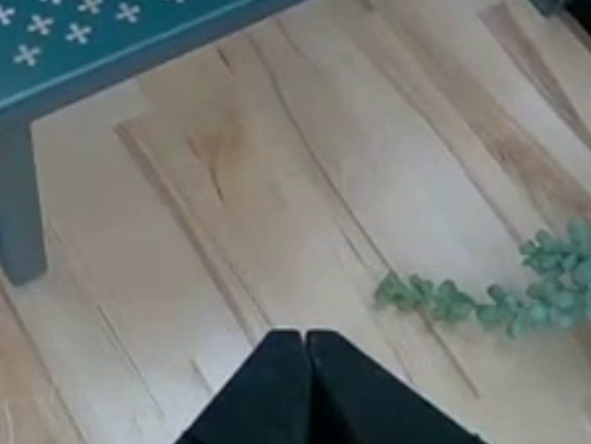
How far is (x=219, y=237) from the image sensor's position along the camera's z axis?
370mm

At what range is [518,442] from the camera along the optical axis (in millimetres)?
357

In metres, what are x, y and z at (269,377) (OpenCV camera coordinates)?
(-0.003, 0.016, 0.089)

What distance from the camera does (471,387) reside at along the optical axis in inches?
14.31

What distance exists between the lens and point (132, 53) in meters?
0.242

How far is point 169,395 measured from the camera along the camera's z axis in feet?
1.102

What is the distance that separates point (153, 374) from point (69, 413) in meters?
0.036

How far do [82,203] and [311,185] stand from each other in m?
0.103

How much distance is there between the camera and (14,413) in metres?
0.320

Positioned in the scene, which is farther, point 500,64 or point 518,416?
point 500,64

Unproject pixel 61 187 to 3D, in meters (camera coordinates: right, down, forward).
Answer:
(-0.103, -0.015, 0.366)

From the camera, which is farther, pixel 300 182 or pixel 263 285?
pixel 300 182

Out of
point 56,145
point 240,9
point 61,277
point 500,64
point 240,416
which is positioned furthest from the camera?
point 500,64

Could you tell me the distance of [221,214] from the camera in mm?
375

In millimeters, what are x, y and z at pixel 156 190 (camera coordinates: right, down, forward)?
(-62, -14, 374)

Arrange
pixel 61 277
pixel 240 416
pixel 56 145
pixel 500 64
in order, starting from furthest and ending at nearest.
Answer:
pixel 500 64, pixel 56 145, pixel 61 277, pixel 240 416

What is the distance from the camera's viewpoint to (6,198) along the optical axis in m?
0.272

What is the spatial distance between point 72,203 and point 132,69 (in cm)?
13.0

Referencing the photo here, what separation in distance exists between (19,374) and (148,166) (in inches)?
4.22

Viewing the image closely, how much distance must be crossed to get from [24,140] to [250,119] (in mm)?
166

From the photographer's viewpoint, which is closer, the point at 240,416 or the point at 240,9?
the point at 240,416

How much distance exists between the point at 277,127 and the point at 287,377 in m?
0.317

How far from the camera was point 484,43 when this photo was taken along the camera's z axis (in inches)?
17.63
